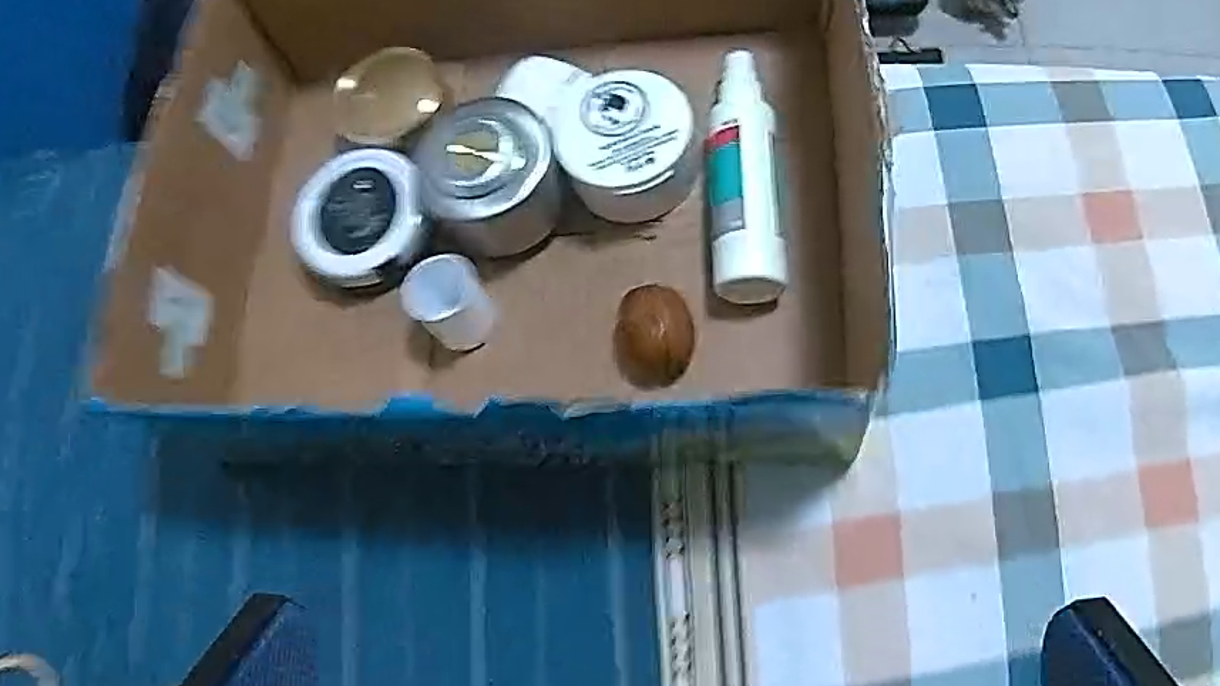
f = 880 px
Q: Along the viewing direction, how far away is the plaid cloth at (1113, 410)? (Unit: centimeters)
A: 36.5 cm, roughly.
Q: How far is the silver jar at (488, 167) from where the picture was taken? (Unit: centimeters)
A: It's roughly 38.5 cm from the lens.
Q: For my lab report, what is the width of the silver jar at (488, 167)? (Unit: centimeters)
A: It measures about 6.3 cm.
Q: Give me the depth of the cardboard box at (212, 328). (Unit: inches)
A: It's roughly 15.8 in from the lens.
